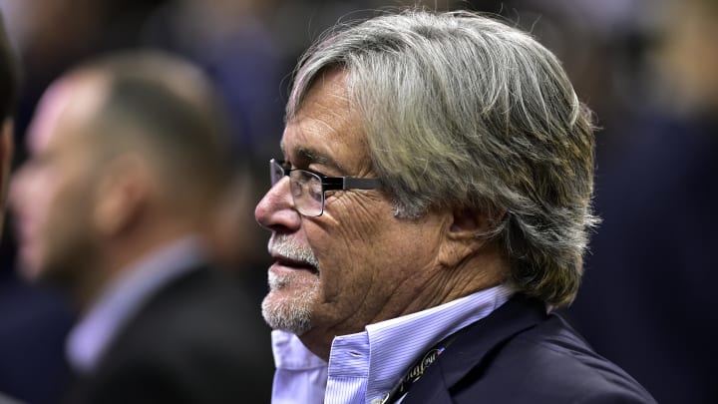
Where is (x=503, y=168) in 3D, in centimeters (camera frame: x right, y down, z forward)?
(36, -9, 611)

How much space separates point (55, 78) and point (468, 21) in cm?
1172

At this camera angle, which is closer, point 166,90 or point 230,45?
point 166,90

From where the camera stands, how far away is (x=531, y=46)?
6.37 metres

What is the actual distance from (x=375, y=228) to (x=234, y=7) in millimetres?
12399

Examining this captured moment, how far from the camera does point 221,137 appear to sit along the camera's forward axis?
12070 millimetres

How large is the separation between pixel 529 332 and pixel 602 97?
8463 millimetres

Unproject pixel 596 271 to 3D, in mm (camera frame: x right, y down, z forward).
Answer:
(1185, 348, 12125)

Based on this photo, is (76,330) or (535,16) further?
(535,16)

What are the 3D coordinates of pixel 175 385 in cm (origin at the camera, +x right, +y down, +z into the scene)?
(-73, 73, 969)

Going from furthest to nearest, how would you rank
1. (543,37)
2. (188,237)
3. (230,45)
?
1. (230,45)
2. (543,37)
3. (188,237)

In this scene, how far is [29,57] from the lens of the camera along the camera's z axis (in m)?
18.7

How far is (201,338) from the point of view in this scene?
9984mm

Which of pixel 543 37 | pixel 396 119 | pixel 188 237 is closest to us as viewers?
pixel 396 119

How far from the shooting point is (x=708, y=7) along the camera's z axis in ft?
40.8

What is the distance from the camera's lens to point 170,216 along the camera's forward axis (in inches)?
449

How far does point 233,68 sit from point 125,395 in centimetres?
759

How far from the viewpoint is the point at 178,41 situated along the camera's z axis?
60.4 feet

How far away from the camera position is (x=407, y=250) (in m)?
6.24

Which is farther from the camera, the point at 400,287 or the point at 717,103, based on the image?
the point at 717,103

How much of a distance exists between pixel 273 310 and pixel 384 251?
0.33 m

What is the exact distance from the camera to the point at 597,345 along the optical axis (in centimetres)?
1211

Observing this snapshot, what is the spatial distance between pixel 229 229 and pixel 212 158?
1758 millimetres
